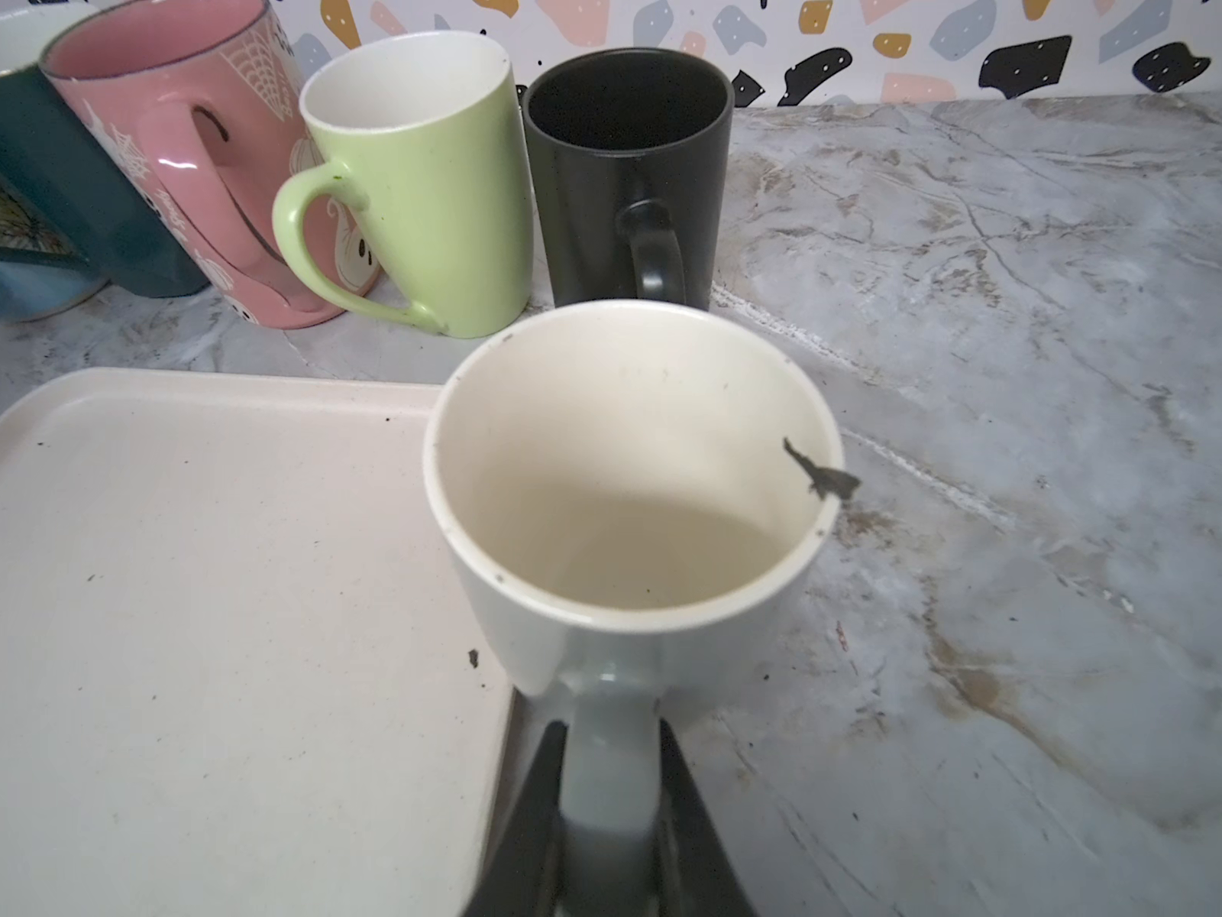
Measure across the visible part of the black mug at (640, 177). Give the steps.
Actual span ≈ 7.2 cm
Opposite edges: (532, 175), (724, 179)
Span in the image = √((724 - 532)² + (179 - 175)²) = 192 px
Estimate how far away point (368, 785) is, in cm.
16.1
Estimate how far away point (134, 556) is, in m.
0.21
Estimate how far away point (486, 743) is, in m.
0.16
